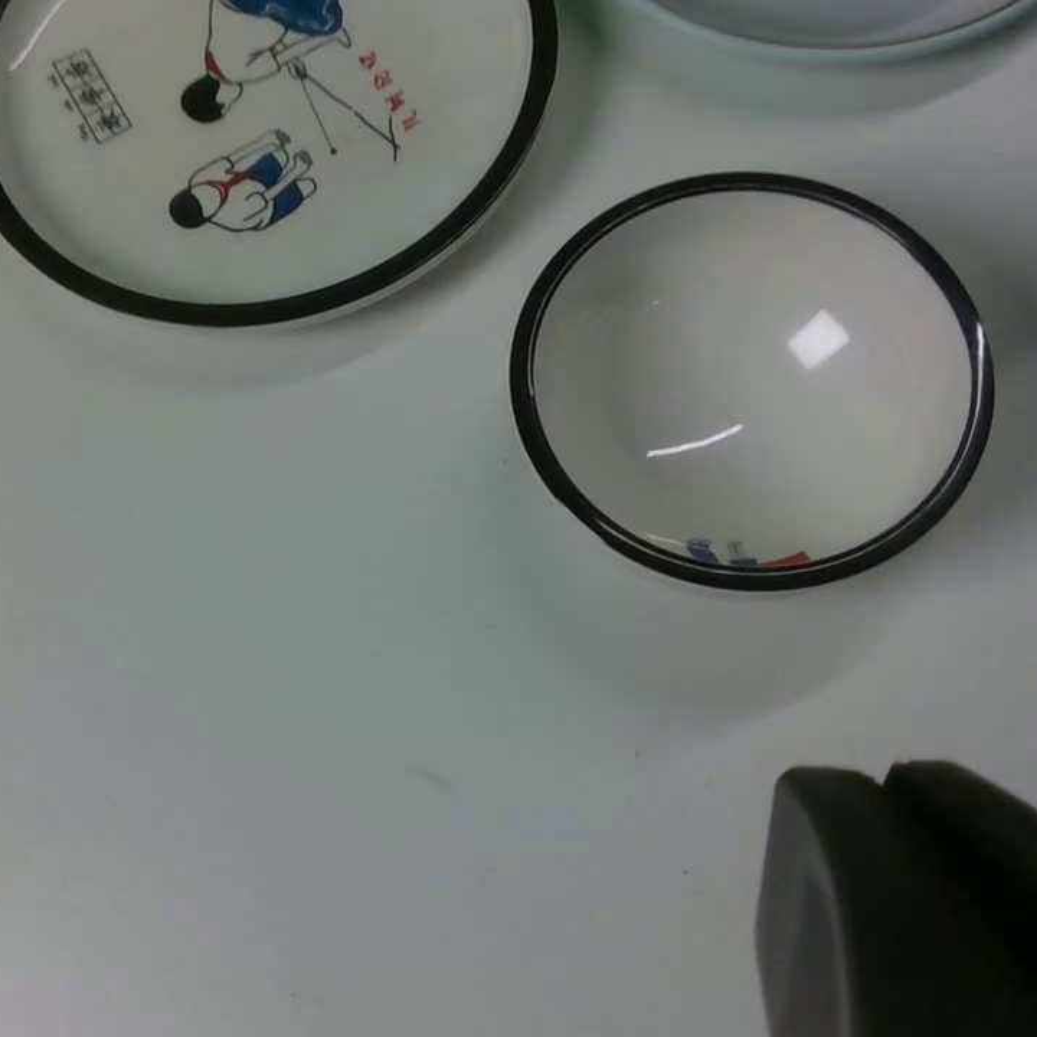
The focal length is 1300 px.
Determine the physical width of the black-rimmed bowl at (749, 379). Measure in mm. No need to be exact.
116 millimeters
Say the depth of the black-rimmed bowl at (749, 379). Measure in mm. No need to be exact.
362 millimeters
